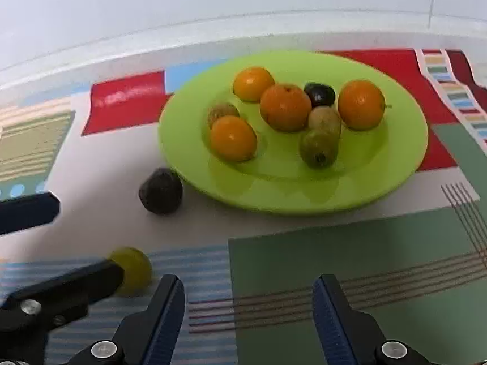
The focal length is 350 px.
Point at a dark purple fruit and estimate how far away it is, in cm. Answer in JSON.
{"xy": [162, 189], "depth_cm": 21.8}
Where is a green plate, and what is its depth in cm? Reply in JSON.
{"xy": [379, 159], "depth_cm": 23.6}
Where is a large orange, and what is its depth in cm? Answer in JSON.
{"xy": [361, 100], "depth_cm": 25.0}
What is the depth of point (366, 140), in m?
0.260
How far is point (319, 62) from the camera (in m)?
0.330
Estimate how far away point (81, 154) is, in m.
0.288
